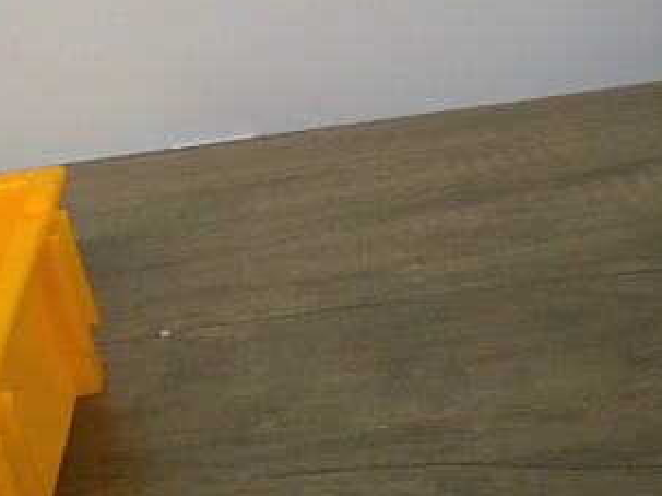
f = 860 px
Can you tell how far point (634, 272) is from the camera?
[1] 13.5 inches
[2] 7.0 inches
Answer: 1
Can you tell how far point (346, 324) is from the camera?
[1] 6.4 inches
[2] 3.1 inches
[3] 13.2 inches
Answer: 3
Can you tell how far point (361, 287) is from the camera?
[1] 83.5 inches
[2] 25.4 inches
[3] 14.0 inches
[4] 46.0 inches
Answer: 3
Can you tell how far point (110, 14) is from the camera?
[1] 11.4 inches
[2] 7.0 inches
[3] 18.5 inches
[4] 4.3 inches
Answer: 3
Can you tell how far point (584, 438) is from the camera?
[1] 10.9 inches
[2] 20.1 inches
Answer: 1
